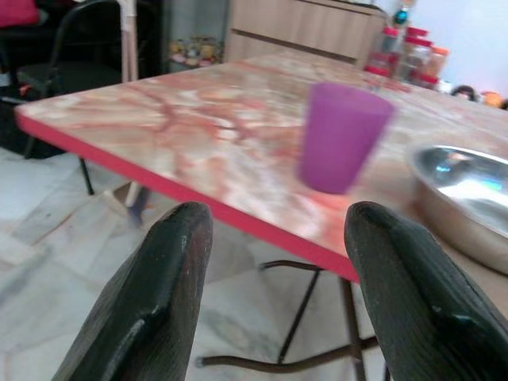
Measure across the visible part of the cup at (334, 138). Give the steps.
True size ≈ 5.8 cm
Endpoints: (304, 130), (372, 149)
Size in the image = √((372 − 304)² + (149 − 130)²) = 71 px
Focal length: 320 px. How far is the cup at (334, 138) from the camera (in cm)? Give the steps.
Distance = focal length × true size ÷ size in the image = 320 × 5.8 ÷ 71 = 26.1 cm
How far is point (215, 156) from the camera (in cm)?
30.4
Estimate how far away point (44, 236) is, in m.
1.137
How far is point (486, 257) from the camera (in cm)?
23.1
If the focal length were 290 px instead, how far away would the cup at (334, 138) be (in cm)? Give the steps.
Distance = focal length × true size ÷ size in the image = 290 × 5.8 ÷ 71 = 23.7 cm
